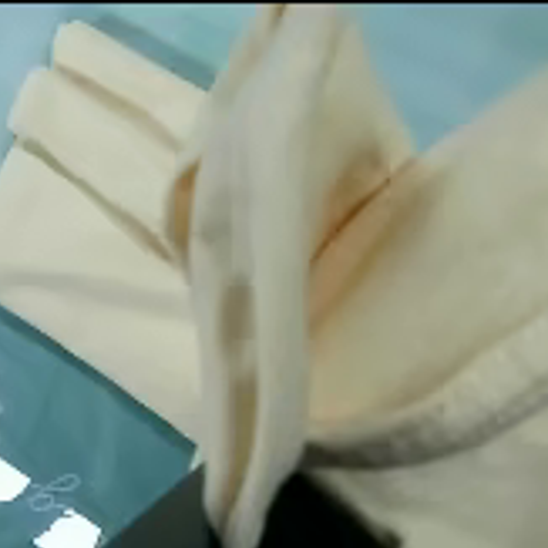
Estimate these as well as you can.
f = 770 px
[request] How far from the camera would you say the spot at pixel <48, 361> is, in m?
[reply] 0.431 m
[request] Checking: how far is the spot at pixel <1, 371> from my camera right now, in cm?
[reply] 44.3 cm
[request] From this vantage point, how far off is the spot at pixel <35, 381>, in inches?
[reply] 17.1 in
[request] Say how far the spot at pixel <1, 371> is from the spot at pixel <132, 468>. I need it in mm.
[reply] 102 mm
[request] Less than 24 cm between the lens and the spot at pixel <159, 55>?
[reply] No
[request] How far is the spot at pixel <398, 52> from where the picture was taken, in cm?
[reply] 38.9 cm
